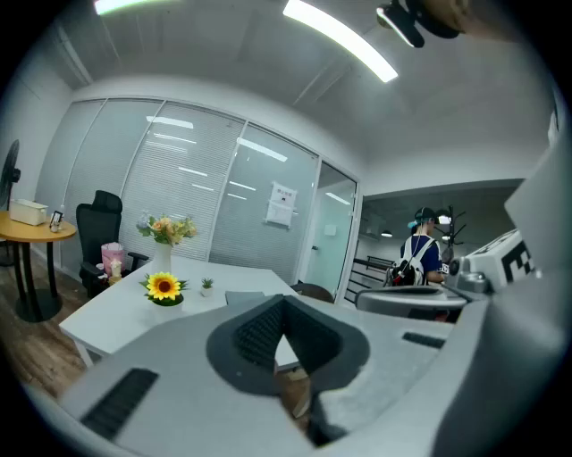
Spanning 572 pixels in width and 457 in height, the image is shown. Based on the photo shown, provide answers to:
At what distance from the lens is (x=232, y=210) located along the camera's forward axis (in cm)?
136.2

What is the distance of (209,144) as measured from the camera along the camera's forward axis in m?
1.192

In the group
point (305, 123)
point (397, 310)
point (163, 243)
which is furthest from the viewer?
point (305, 123)

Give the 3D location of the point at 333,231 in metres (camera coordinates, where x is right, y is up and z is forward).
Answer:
(0.939, -0.065, 2.511)

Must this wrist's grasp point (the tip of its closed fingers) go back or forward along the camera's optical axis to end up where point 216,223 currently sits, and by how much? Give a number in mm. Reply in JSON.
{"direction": "forward", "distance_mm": 1185}

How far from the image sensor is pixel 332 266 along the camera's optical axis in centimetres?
234.3

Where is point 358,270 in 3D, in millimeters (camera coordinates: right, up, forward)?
(1319, -749, 2181)

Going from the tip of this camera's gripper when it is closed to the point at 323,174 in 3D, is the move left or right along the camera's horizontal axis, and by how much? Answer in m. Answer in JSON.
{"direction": "right", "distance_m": 0.644}

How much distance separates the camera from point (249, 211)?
1.445 m

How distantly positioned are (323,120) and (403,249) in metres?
2.233

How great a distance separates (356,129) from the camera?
221.4 centimetres

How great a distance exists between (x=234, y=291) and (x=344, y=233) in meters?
2.152

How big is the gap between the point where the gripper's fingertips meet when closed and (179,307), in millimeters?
434

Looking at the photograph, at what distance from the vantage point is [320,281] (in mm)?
2435

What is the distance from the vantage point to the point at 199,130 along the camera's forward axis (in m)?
1.124

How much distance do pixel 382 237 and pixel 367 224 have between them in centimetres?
46.2

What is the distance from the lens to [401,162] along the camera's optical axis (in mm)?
1680

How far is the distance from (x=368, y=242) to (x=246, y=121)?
3.342 meters

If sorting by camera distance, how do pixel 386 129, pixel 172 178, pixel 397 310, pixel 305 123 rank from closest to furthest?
pixel 397 310, pixel 172 178, pixel 305 123, pixel 386 129

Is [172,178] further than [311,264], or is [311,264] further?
[311,264]

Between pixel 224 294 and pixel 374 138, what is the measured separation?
3.515 m

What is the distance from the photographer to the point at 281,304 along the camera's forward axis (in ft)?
0.343

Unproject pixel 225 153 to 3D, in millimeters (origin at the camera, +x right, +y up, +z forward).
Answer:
(-640, 805, 1280)

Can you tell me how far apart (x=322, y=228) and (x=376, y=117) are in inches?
97.56

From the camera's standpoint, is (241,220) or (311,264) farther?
(311,264)

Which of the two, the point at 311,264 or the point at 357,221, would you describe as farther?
the point at 311,264

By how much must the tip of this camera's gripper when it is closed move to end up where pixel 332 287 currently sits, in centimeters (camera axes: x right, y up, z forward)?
(84.0, -100.8, 209.5)
